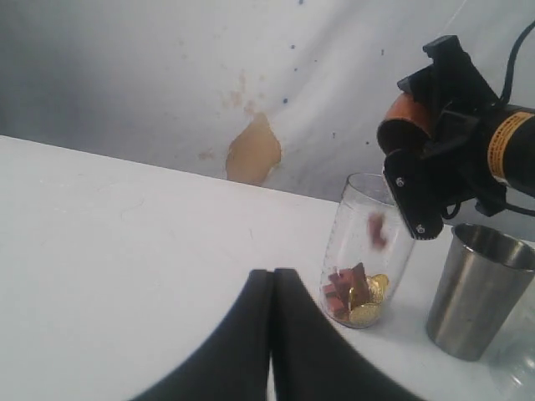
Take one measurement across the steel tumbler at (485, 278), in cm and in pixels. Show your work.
True size: about 14.0 cm
Edge pixels: (463, 359), (499, 232)
Apparent size = sqrt((499 - 463)^2 + (359 - 232)^2) = 132 px
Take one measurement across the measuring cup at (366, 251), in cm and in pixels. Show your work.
True size: about 7.9 cm
Edge pixels: (328, 241), (406, 263)
Apparent size = sqrt((406 - 328)^2 + (263 - 241)^2) = 81 px
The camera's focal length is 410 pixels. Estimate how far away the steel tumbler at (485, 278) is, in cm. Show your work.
Depth = focal length * true size / apparent size = 410 * 14.0 / 132 = 43.5 cm
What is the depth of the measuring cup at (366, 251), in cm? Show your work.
Depth = focal length * true size / apparent size = 410 * 7.9 / 81 = 40.0 cm
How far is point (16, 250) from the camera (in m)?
0.454
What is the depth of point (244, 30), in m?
0.785
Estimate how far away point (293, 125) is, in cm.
84.0
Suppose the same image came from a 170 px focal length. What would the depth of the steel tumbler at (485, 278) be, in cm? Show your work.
Depth = focal length * true size / apparent size = 170 * 14.0 / 132 = 18.0 cm
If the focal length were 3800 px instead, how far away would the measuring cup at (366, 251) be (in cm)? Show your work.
Depth = focal length * true size / apparent size = 3800 * 7.9 / 81 = 370.6 cm
